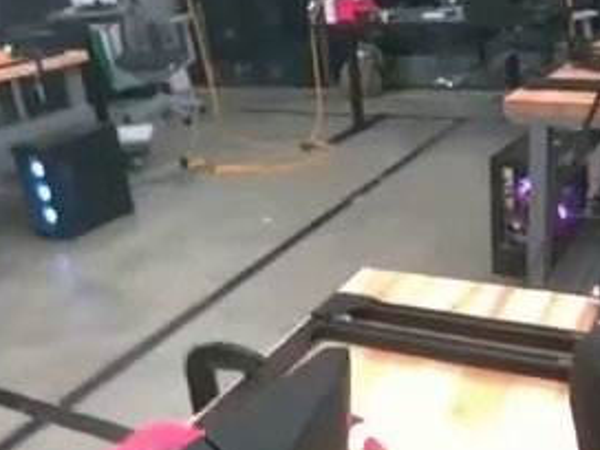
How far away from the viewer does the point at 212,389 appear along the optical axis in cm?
79.8

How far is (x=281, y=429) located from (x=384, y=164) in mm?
4370

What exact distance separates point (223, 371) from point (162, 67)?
15.388ft

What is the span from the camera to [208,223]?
379.8cm

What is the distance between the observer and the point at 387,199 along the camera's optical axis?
3.82 meters

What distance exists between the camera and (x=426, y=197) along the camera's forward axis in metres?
3.79

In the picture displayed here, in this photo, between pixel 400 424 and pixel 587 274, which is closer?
pixel 400 424

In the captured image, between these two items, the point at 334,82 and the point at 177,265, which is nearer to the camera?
the point at 177,265

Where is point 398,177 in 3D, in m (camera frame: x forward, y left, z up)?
(4.124, -0.577, 0.274)

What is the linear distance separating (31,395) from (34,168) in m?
1.51

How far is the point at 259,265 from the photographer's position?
10.596 feet

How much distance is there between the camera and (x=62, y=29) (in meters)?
4.02

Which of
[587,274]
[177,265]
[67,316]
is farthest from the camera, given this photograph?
[177,265]

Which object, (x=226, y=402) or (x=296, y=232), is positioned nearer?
(x=226, y=402)

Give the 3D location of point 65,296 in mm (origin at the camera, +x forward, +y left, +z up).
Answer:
(3204, 984, -309)

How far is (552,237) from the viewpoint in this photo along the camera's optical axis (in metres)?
2.08

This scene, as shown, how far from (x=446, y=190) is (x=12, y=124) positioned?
2.26m

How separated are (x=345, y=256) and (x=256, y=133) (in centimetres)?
231.4

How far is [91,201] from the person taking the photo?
384.9cm

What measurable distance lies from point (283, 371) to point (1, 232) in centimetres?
363.4

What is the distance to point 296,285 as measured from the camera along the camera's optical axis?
2.98 metres

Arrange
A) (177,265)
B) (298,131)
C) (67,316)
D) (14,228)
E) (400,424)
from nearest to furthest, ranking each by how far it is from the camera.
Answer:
1. (400,424)
2. (67,316)
3. (177,265)
4. (14,228)
5. (298,131)

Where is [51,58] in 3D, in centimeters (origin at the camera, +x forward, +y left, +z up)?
(376.6, 120.6, 82.0)
